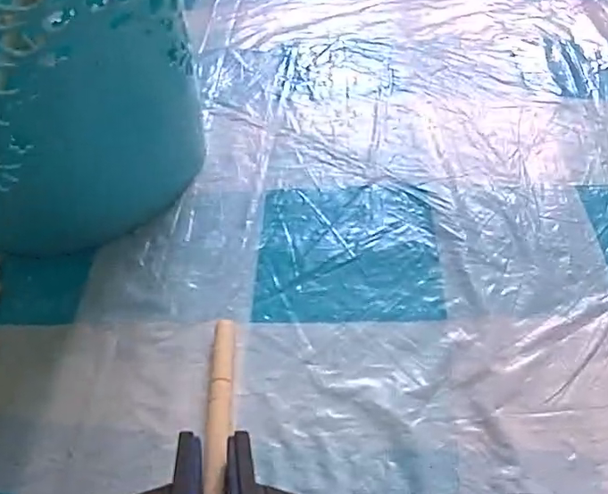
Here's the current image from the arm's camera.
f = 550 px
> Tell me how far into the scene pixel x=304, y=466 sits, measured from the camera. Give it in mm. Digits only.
124
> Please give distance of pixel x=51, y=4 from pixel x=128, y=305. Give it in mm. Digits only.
92
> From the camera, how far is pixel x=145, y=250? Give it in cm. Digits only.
17.8
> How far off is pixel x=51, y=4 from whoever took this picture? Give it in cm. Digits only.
11.9
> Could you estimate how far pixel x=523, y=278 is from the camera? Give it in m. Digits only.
0.157
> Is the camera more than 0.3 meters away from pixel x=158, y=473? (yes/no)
No.
